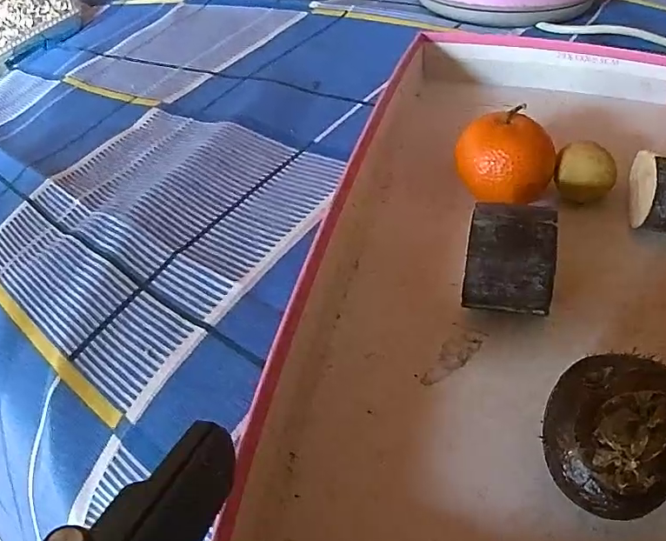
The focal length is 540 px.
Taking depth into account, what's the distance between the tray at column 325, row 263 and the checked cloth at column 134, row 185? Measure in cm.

14.5 cm

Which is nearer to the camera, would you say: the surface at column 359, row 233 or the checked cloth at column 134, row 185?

The surface at column 359, row 233

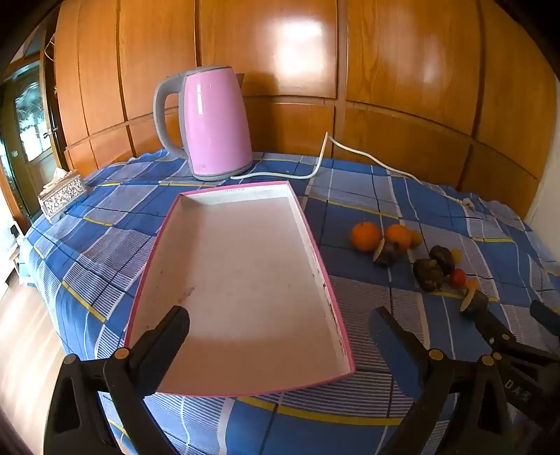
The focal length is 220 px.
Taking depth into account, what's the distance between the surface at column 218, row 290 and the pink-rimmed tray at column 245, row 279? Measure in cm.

3.1 cm

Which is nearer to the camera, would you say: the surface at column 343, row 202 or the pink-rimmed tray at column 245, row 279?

The pink-rimmed tray at column 245, row 279

